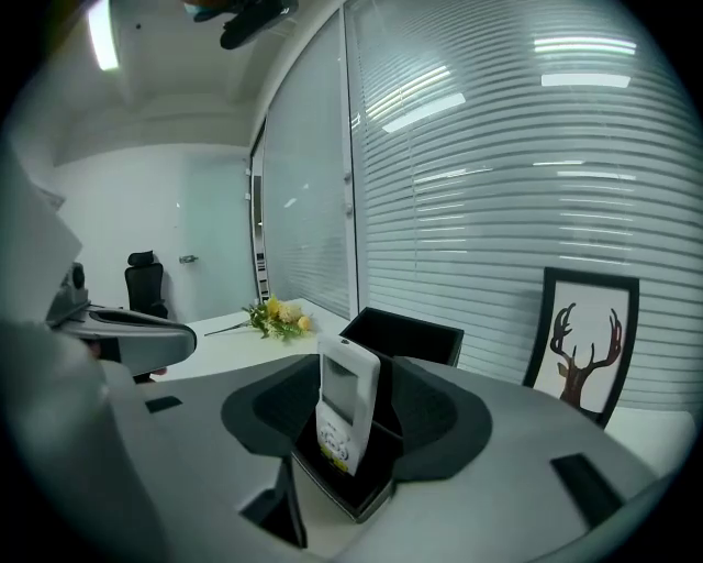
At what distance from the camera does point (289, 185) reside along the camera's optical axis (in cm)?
74.9

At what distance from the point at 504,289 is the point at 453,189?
0.20m

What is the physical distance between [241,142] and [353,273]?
2.60m

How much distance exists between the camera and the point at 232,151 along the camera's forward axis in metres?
1.56

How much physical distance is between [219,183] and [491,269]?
258.3cm

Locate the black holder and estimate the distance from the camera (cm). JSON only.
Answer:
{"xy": [408, 329], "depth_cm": 18.6}

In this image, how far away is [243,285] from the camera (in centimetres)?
196.0

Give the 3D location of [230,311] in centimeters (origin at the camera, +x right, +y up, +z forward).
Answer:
(-162.6, -45.7, 187.5)

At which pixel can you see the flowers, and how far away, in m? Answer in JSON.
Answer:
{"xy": [276, 317], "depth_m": 0.407}

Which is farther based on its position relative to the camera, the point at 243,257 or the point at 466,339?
the point at 243,257

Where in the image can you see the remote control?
(345, 412)

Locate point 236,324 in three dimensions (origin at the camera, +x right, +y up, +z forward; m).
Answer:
(-0.384, -0.157, 0.470)

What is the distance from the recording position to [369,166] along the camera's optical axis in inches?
15.09

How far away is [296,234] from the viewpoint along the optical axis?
0.75 meters

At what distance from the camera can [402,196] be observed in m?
0.34

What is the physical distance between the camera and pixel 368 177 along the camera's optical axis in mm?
393

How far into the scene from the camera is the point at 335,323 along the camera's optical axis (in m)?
0.48

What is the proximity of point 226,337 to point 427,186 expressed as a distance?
24.73 inches

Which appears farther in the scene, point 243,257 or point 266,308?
point 243,257

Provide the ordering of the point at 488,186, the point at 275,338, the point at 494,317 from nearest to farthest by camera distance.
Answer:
the point at 488,186
the point at 494,317
the point at 275,338
